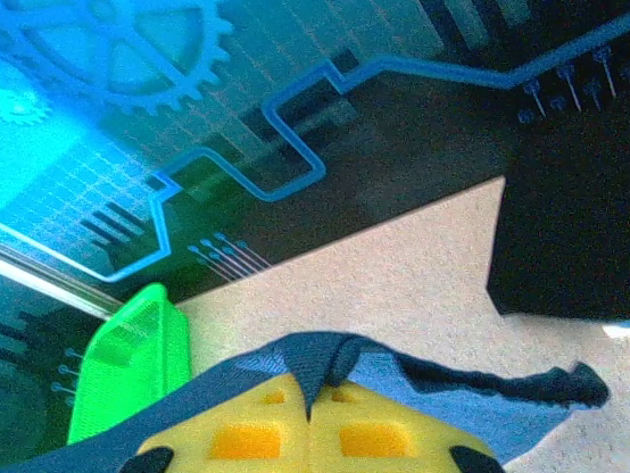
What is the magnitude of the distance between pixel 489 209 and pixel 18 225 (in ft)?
2.690

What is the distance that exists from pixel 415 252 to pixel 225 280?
0.420m

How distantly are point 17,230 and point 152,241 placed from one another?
0.857 ft

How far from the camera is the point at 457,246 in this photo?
24.62 inches

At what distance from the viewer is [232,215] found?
75.1 cm

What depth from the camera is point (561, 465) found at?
0.425 m

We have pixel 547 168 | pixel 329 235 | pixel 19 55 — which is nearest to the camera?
pixel 547 168

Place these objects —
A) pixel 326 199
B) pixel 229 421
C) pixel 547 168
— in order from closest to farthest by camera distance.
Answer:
pixel 229 421 < pixel 547 168 < pixel 326 199

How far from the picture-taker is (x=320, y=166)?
0.649m

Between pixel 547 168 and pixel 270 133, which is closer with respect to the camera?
pixel 547 168

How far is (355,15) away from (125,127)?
350mm

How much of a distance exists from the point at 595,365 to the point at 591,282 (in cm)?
9.8

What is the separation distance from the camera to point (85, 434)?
0.827 m

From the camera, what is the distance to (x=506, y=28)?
0.473 meters

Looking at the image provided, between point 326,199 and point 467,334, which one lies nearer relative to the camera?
point 467,334

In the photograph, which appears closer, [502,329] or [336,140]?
[502,329]

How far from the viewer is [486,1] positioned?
17.79 inches

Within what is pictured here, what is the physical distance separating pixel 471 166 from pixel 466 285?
0.558 feet

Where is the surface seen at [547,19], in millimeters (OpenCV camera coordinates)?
(242, -225, 463)

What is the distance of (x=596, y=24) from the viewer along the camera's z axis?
1.518 ft

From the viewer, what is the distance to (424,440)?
65 mm

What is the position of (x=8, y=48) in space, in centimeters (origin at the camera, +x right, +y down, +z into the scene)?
(-37.4, -22.9, 52.5)

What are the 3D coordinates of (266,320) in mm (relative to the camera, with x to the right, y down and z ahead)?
(-86, 149, 793)
